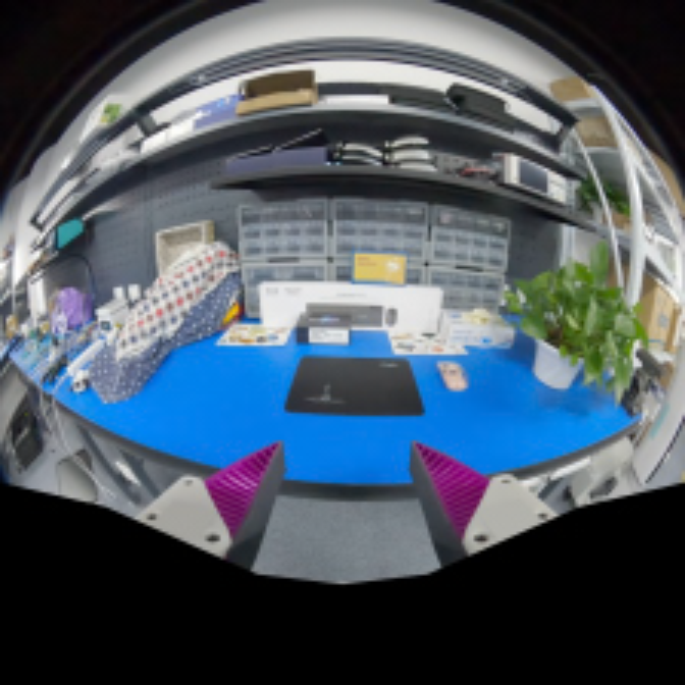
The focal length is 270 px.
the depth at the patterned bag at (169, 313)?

65.1 centimetres

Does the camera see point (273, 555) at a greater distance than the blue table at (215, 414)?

Yes

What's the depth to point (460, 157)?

70.6 centimetres

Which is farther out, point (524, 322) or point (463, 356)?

Point (463, 356)

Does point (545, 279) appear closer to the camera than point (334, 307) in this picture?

Yes

